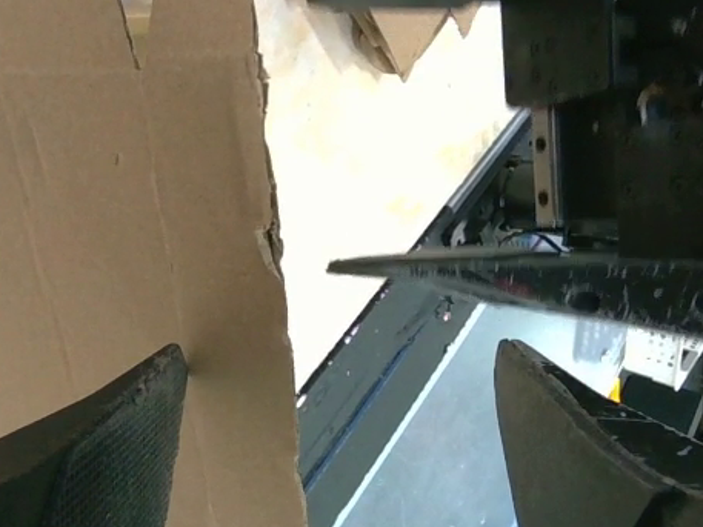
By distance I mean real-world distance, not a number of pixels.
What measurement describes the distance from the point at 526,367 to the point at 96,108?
0.355ft

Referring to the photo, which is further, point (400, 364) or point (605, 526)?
point (400, 364)

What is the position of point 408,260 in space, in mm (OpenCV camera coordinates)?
(18, -1, 208)

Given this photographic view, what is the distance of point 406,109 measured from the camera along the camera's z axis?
47.5 centimetres

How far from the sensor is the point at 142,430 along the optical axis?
10.8 centimetres

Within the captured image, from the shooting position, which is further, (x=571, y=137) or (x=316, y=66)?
(x=316, y=66)

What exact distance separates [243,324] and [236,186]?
3.0cm

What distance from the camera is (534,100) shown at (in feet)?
0.778

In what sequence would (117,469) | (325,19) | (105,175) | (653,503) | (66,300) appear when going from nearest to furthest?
1. (653,503)
2. (117,469)
3. (105,175)
4. (66,300)
5. (325,19)

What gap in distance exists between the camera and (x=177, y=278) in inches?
5.90

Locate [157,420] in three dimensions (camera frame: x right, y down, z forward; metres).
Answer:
(-0.034, 0.028, 0.116)

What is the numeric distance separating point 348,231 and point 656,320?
286 millimetres

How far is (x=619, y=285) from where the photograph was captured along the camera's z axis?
186 mm

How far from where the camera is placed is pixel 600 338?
955mm

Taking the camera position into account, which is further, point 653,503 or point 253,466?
point 253,466

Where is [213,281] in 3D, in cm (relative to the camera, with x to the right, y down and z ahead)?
(-3.0, 0.4, 14.5)

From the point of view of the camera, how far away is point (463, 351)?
613 mm

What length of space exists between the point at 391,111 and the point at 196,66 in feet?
1.118

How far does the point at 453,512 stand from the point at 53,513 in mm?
649

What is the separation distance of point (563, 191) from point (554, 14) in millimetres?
62

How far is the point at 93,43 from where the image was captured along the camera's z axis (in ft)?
0.475

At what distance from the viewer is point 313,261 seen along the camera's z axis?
42.9 centimetres

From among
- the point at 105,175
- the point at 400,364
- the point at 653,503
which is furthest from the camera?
the point at 400,364
